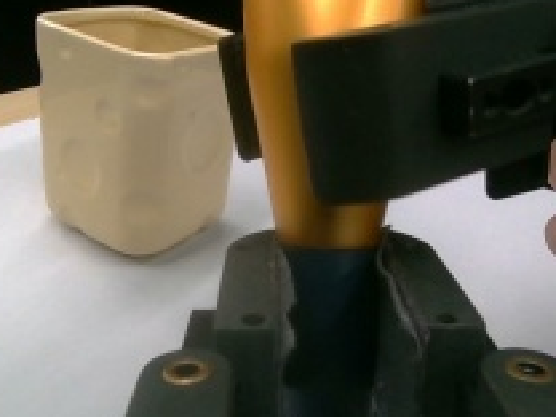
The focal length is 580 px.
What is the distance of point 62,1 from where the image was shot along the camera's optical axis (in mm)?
1280

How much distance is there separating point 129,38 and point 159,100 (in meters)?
0.085

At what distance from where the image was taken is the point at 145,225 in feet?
0.946

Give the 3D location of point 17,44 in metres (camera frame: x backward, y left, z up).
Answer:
(-1.265, 0.564, 0.354)

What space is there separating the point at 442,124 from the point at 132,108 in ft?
0.656

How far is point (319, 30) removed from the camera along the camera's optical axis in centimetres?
8.1

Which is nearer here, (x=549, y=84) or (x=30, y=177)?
(x=549, y=84)

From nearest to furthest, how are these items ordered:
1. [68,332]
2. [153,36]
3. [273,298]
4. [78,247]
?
1. [273,298]
2. [68,332]
3. [78,247]
4. [153,36]

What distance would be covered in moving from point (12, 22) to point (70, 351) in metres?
1.196

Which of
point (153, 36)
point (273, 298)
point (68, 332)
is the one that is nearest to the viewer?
point (273, 298)

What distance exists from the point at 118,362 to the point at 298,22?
0.192m

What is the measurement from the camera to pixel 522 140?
0.088 metres

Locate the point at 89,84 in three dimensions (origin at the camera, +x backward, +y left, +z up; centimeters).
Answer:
(-26.1, 8.4, 5.5)

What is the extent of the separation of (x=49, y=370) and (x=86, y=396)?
0.069 feet

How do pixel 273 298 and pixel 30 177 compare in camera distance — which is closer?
pixel 273 298

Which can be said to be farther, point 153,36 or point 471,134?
point 153,36

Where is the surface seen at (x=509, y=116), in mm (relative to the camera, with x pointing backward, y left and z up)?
(-81, -32, 13)

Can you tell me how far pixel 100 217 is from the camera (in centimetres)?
29.1

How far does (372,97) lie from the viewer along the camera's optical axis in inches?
2.98

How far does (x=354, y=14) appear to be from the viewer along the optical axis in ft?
0.263

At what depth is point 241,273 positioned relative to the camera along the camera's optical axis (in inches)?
3.01

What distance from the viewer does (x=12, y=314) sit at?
0.821 ft

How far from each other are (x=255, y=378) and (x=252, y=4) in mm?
51
